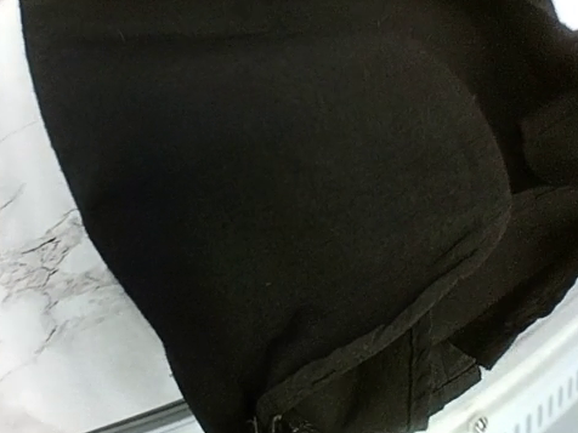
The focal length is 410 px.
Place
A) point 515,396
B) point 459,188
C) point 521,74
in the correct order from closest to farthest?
point 459,188 < point 521,74 < point 515,396

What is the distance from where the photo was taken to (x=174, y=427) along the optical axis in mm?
132

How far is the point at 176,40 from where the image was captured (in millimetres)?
124

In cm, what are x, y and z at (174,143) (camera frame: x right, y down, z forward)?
(-3.6, -2.3, 12.5)

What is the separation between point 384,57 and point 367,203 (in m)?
0.06

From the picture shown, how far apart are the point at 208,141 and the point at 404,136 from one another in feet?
0.23

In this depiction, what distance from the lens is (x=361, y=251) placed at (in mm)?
134

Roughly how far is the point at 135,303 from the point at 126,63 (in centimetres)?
8.0

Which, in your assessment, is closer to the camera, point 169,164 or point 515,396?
point 169,164

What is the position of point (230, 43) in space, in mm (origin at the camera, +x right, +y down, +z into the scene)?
(-19, -59, 129)

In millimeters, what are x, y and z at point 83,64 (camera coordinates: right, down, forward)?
(-67, -51, 117)

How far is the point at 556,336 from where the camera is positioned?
19.9cm

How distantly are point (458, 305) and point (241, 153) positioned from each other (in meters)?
0.11

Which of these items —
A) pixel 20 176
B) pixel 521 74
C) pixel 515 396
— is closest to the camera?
pixel 20 176

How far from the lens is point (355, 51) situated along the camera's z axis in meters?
0.14

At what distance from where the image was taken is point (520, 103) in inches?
6.59

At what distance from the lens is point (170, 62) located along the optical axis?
123 mm

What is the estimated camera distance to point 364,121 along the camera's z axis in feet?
0.46

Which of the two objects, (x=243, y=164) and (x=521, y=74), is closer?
(x=243, y=164)

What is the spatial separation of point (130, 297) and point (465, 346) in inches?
5.45

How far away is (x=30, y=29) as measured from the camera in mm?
111

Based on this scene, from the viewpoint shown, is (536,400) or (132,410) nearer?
(132,410)

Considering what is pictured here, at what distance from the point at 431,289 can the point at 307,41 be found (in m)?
0.10
